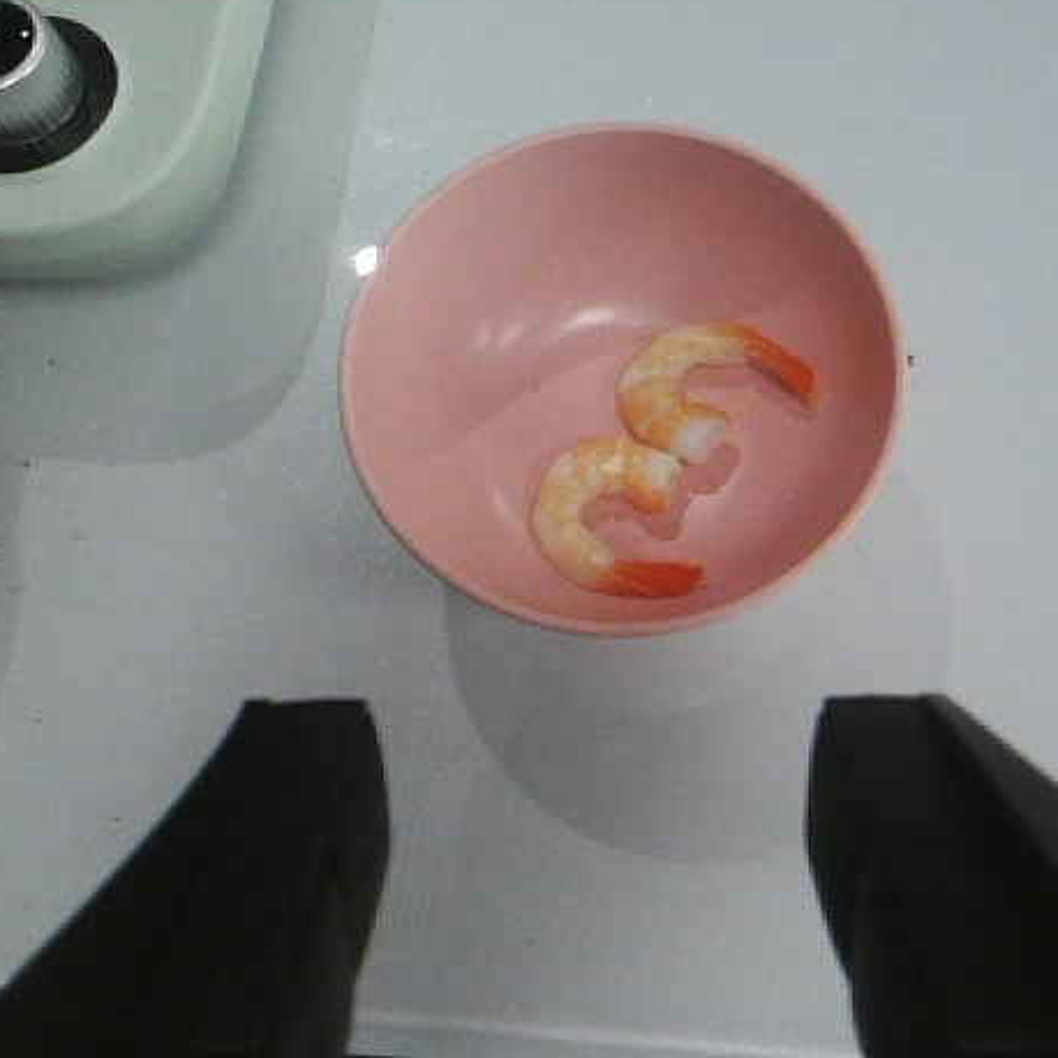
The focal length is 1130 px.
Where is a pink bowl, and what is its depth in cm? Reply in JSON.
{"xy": [585, 239], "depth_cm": 31.9}
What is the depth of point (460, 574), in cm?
26.4
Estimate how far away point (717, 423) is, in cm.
31.4
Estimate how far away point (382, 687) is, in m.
0.31
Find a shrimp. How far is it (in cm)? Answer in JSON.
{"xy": [606, 467], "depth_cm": 31.4}
